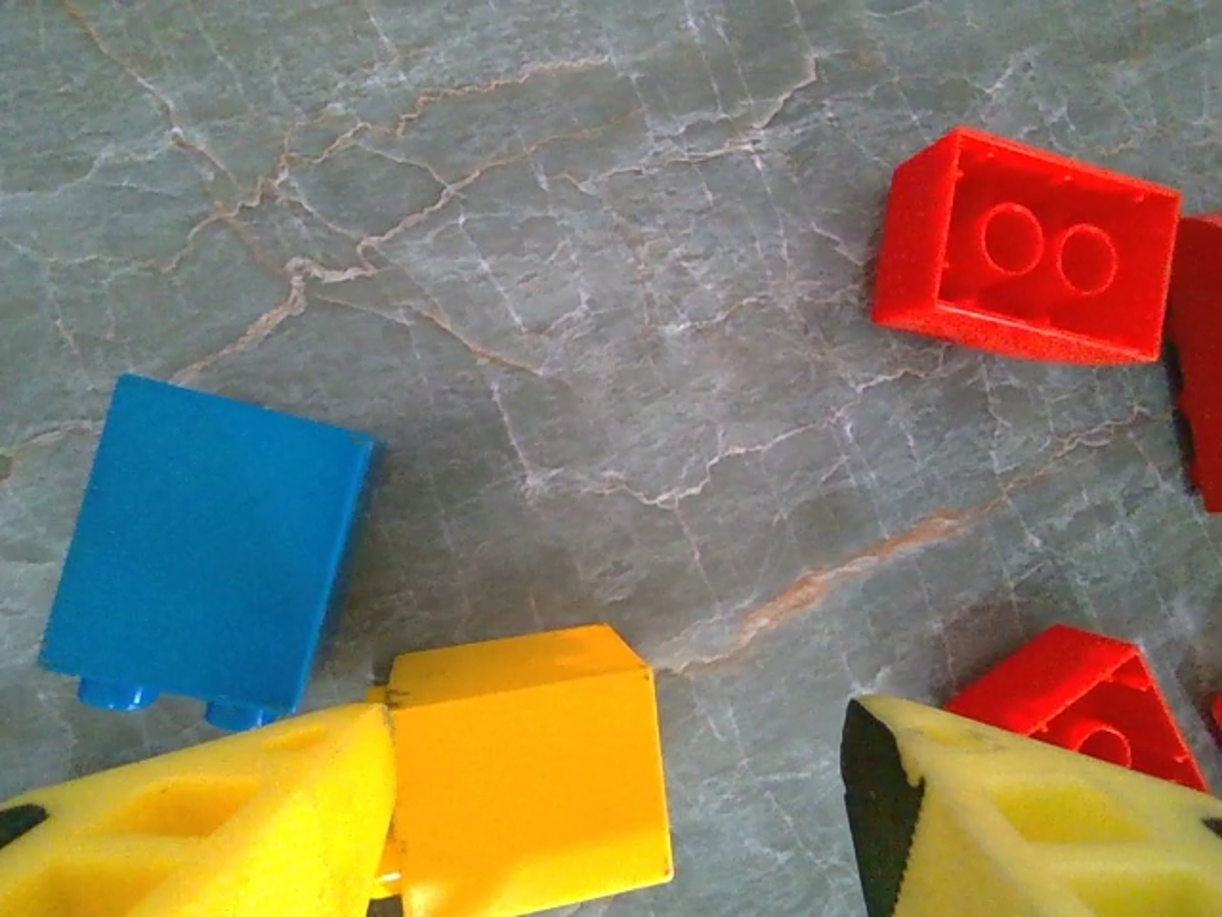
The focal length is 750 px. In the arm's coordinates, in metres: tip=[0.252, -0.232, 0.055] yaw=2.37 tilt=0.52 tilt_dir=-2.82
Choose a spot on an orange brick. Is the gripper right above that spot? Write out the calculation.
Orange brick: at (526, 767)
Going straight down, the gripper lands at: (589, 707)
Offset right in the picture ≈ -0.010 m
Offset up in the picture ≈ -0.007 m
Picture right, in the arm's axes = (cos(yaw), sin(yaw)) = (cos(2.37), sin(2.37)) = (-0.717, 0.697)
Picture up, in the arm's axes = (-sin(yaw), cos(yaw)) = (-0.697, -0.717)
Move = offset right * picture right + offset up * picture up = -0.010 * (-0.717, 0.697) + (-0.007) * (-0.697, -0.717) = (0.012, -0.002) m
Goal = tip + move = (0.252, -0.232) + (0.012, -0.002) = (0.264, -0.234) m
Length of the move = sqrt(0.012^2 + (-0.002)^2) = 0.012 m
Lined up (within 0.02 m)? 0.012 < 0.02, so yes
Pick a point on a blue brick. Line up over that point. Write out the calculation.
Blue brick: at (212, 545)
Going straight down, the gripper lands at: (589, 707)
Offset right in the picture ≈ -0.049 m
Offset up in the picture ≈ 0.025 m
Picture right, in the arm's axes = (cos(yaw), sin(yaw)) = (cos(2.37), sin(2.37)) = (-0.717, 0.697)
Picture up, in the arm's axes = (-sin(yaw), cos(yaw)) = (-0.697, -0.717)
Move = offset right * picture right + offset up * picture up = -0.049 * (-0.717, 0.697) + 0.025 * (-0.697, -0.717) = (0.018, -0.052) m
Goal = tip + move = (0.252, -0.232) + (0.018, -0.052) = (0.270, -0.284) m
Length of the move = sqrt(0.018^2 + (-0.052)^2) = 0.055 m
Lined up before moving (within 0.02 m)? 0.055 >= 0.02, so no
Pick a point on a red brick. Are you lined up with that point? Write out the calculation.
Red brick: at (1032, 247)
Going straight down, the gripper lands at: (589, 707)
Offset right in the picture ≈ 0.083 m
Offset up in the picture ≈ 0.072 m
Picture right, in the arm's axes = (cos(yaw), sin(yaw)) = (cos(2.37), sin(2.37)) = (-0.717, 0.697)
Picture up, in the arm's axes = (-sin(yaw), cos(yaw)) = (-0.697, -0.717)
Move = offset right * picture right + offset up * picture up = 0.083 * (-0.717, 0.697) + 0.072 * (-0.697, -0.717) = (-0.110, 0.006) m
Goal = tip + move = (0.252, -0.232) + (-0.110, 0.006) = (0.142, -0.226) m
Length of the move = sqrt((-0.110)^2 + 0.006^2) = 0.110 m
Lined up (within 0.02 m)? 0.110 >= 0.02, so no
